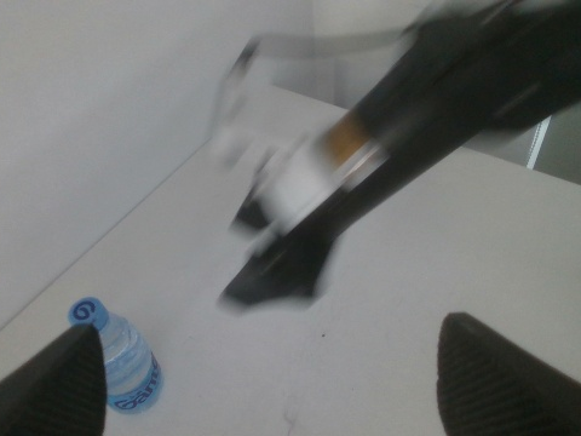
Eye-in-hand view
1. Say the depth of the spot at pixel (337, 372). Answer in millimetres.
597 millimetres
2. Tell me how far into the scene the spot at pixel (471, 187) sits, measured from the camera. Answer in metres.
0.749 metres
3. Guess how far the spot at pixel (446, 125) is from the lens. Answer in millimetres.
274 millimetres
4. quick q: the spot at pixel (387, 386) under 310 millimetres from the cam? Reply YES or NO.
NO
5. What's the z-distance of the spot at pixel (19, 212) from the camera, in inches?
24.8 inches
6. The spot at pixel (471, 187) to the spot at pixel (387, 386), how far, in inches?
12.1 inches
